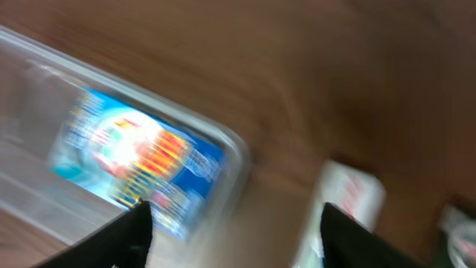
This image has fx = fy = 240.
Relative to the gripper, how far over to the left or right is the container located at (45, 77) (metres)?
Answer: The lateral move that lines the hand up with the container located at (45, 77) is 0.249 metres to the left.
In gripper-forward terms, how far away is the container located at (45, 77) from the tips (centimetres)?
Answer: Projected onto the approach axis, the distance from the fingertips to the container located at (45, 77) comes to 23.9 centimetres.
